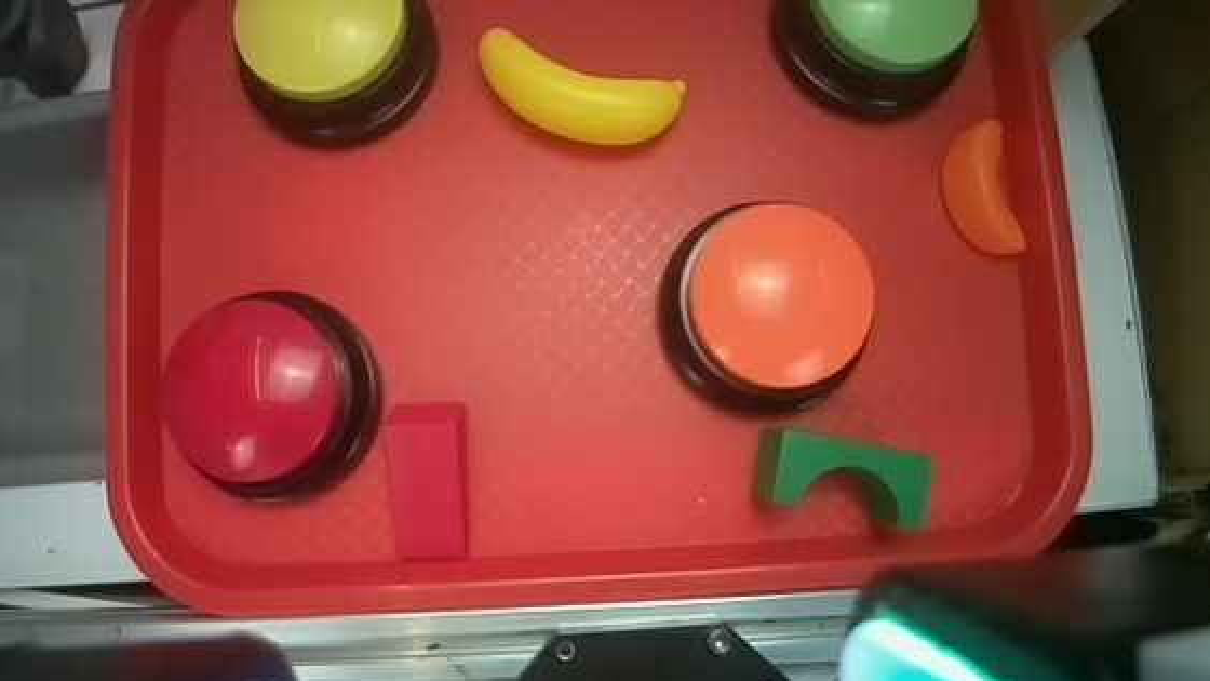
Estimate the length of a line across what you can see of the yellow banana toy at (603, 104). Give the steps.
Physical size ≈ 8.5 cm
Edges: (482, 68), (671, 124)
Apparent size = √((671 - 482)² + (124 - 68)²) = 197 px
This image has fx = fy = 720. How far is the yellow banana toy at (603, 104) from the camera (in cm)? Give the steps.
Distance = focal length × physical size / apparent size = 720 × 8.5 / 197 = 31.1 cm
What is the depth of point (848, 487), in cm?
29.8
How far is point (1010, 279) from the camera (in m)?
0.308
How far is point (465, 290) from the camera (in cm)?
30.5
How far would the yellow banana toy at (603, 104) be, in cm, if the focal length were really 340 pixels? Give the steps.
Distance = focal length × physical size / apparent size = 340 × 8.5 / 197 = 14.7 cm
